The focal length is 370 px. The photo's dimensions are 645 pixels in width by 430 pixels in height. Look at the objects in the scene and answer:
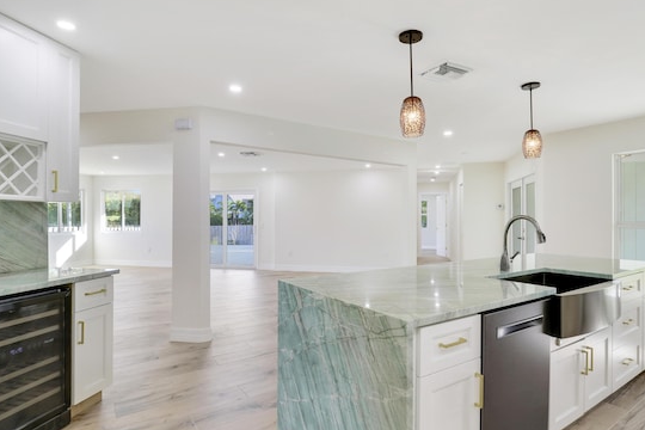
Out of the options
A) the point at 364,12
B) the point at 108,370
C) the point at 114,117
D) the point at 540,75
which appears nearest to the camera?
the point at 364,12

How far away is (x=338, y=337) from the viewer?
160 cm

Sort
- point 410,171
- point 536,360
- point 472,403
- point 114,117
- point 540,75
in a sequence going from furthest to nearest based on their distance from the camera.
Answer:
point 410,171
point 114,117
point 540,75
point 536,360
point 472,403

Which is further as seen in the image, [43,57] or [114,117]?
[114,117]

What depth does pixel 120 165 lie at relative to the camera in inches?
316

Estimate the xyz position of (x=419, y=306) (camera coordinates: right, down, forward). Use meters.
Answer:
(0.39, 0.37, 1.47)

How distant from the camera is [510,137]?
5.45 meters

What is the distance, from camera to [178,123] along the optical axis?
3.84m

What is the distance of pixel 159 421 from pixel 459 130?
15.3ft

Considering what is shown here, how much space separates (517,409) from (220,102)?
3.51m

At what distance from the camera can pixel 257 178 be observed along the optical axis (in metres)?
9.27

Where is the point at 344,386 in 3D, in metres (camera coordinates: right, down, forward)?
(0.10, 0.74, 1.57)

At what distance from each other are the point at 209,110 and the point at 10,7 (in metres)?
1.86

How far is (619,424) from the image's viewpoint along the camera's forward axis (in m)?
2.23

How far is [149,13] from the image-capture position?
2.19 metres

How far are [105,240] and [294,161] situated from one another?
592cm

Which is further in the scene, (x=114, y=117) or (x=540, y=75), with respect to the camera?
(x=114, y=117)

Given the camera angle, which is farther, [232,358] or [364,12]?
[232,358]

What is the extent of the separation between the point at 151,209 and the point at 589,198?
942cm

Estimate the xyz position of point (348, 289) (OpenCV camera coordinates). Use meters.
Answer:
(0.13, 0.37, 1.80)

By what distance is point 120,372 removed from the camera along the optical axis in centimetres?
307

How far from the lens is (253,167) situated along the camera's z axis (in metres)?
8.40

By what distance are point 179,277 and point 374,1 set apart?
3113 millimetres
